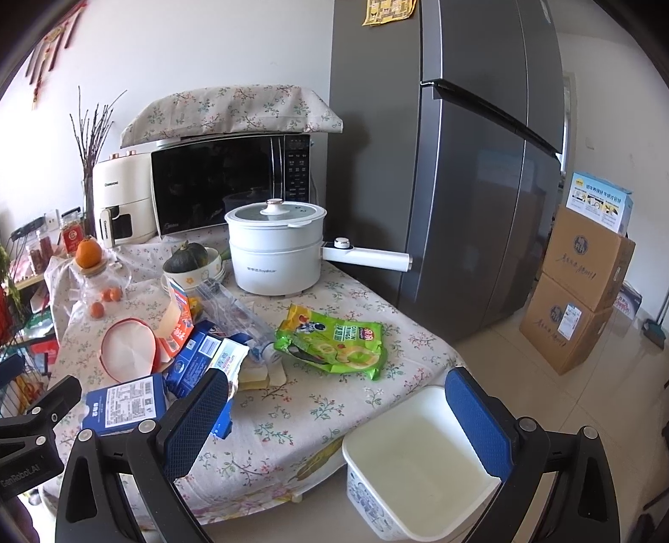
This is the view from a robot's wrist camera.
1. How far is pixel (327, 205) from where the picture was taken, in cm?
108.9 cm
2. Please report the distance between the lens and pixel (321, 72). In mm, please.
842 mm
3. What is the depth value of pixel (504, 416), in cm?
6.3 cm
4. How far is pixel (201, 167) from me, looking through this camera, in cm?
59.1 cm
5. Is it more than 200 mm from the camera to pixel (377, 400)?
Yes
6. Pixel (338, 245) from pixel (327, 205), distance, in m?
0.552 m
